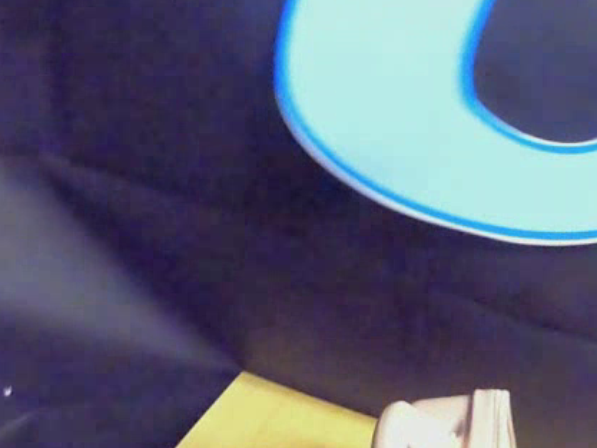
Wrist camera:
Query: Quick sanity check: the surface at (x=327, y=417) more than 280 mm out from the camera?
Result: Yep.
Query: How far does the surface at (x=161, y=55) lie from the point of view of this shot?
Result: Approx. 311 mm.
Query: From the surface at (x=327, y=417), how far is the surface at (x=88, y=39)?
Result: Approx. 541 mm.
